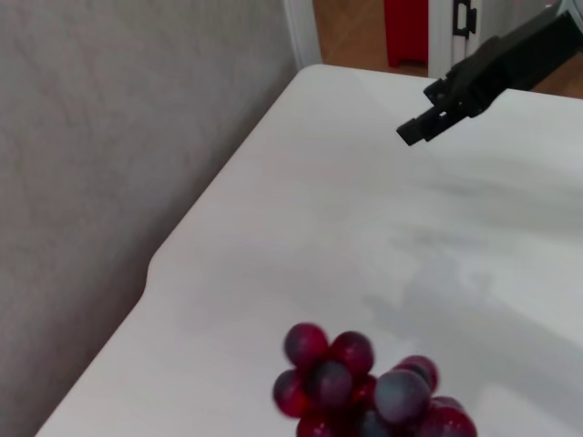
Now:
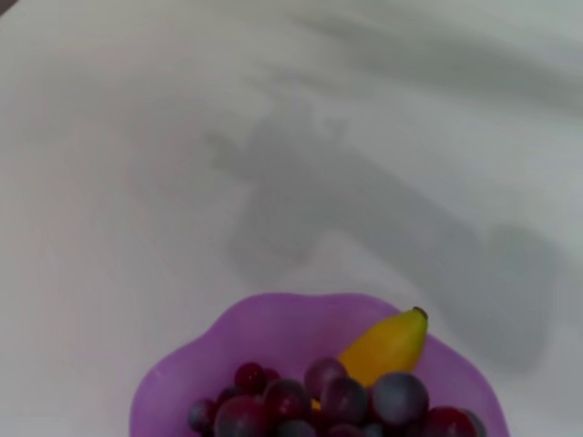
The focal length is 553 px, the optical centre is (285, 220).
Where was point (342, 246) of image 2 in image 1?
[486, 414]
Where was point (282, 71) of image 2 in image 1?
[409, 248]
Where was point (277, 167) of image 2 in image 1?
[416, 339]
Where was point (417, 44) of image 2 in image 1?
[529, 209]
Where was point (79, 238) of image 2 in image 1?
[259, 416]
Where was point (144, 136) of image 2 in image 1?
[300, 319]
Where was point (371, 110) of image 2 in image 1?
[494, 277]
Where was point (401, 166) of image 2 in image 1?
[531, 330]
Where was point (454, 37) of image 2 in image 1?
[563, 199]
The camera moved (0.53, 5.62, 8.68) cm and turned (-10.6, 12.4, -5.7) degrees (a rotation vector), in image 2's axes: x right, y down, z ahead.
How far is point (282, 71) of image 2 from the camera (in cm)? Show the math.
Same point in image 1: (409, 248)
Lens distortion: small
With the camera's turn undone = (409, 248) rotated by (10.6, -12.4, 5.7) degrees = (289, 152)
Parallax in y = 152 - 71 = 81 px
Pixels from centre = 152 - 220 = -68 px
Depth = (focal length · move down - pixels from centre · move ahead) / parallax = (553 · 5.62 - (-68) · 8.68) / 81 = (3107.86 - (-590.24)) / 81 = 3698.1 / 81 = 45.7 cm
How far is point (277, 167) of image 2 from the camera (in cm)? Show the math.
Same point in image 1: (416, 339)
Lens distortion: small
With the camera's turn undone = (416, 339) rotated by (10.6, -12.4, 5.7) degrees = (285, 239)
Parallax in y = 239 - 167 = 72 px
Pixels from centre = 239 - 220 = 19 px
Depth = (focal length · move down - pixels from centre · move ahead) / parallax = (553 · 5.62 - 19 · 8.68) / 72 = (3107.86 - 164.92) / 72 = 2942.94 / 72 = 40.9 cm
